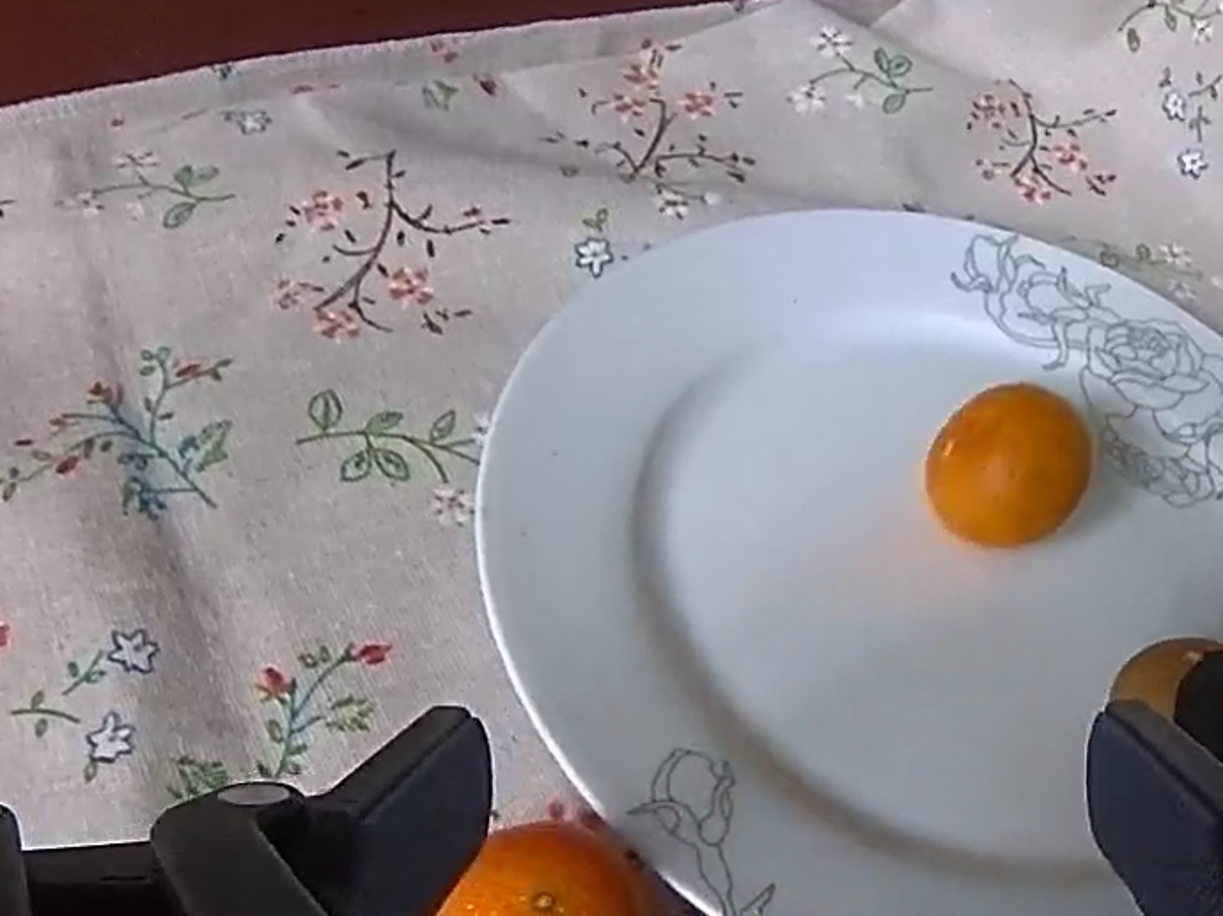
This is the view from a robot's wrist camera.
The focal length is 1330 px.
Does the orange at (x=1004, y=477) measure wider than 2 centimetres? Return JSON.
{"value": true}
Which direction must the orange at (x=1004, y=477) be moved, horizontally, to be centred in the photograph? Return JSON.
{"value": "left"}
